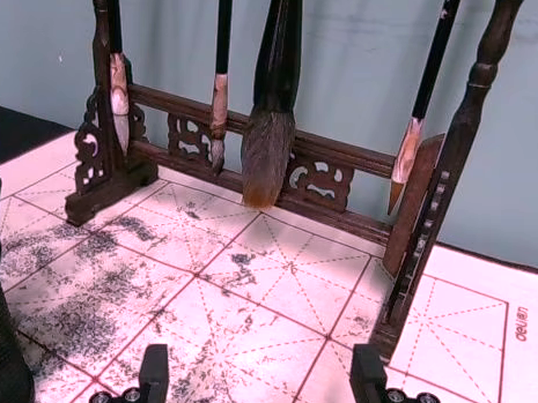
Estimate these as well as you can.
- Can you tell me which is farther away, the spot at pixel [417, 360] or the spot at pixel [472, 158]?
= spot at pixel [472, 158]
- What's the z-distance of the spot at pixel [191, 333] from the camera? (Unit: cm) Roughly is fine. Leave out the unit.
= 27
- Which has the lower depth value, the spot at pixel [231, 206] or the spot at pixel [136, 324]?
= spot at pixel [136, 324]
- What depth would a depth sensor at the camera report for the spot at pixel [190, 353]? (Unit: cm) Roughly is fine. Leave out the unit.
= 26
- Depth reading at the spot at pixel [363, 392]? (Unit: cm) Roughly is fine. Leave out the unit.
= 14
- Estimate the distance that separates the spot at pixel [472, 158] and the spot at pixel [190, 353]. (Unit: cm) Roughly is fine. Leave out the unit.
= 25
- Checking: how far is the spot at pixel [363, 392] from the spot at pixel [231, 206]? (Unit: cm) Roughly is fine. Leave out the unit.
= 26
